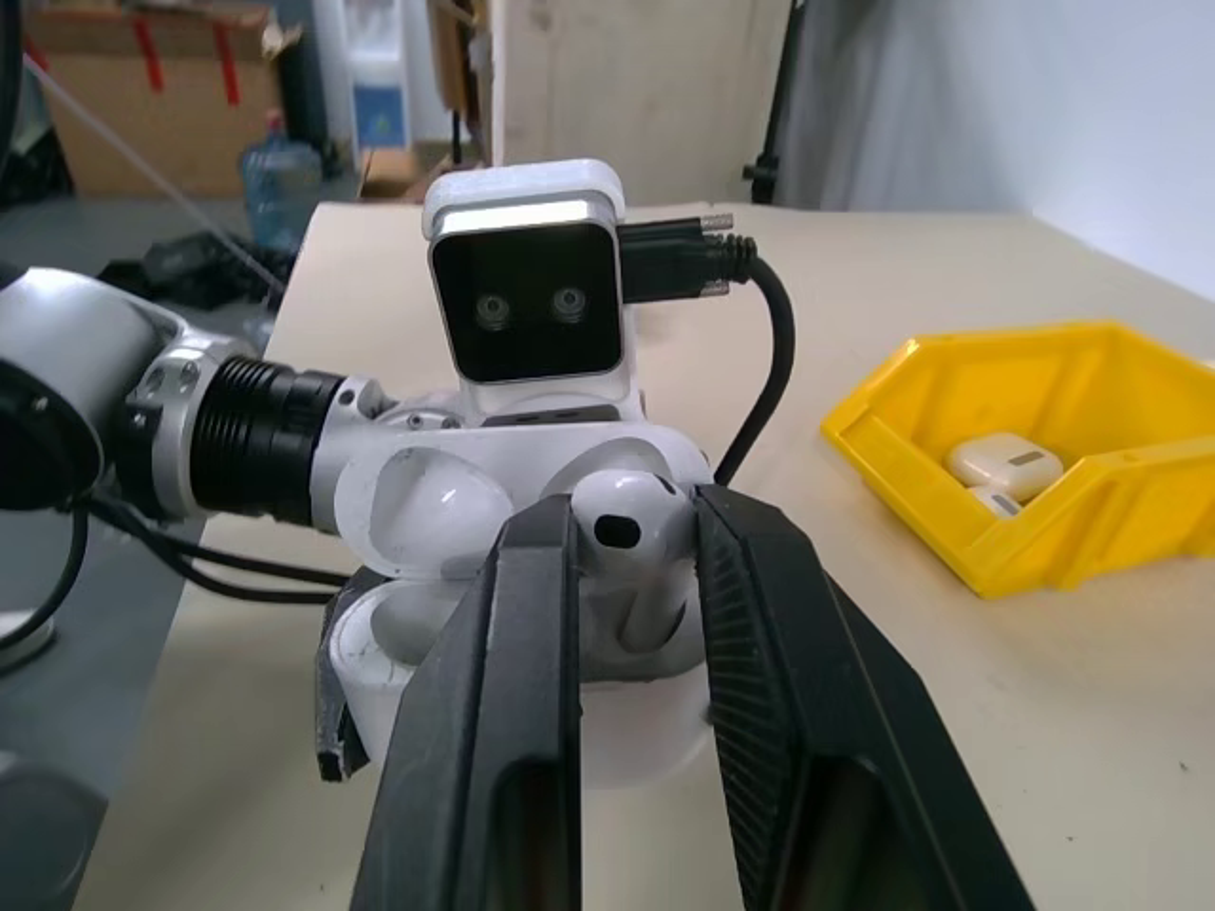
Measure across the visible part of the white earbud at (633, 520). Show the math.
Actual size ≈ 1.4 cm
Edges: (633, 471), (633, 581)
Size in the image = 581 - 471 = 110 px
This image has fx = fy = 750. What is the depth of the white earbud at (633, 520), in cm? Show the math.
Depth = focal length · actual size / size in the image = 750 · 1.4 / 110 = 9.5 cm
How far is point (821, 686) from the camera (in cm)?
6.3
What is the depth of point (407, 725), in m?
0.06
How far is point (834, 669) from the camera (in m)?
0.06
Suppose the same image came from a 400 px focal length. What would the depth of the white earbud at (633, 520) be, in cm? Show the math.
Depth = focal length · actual size / size in the image = 400 · 1.4 / 110 = 5.1 cm
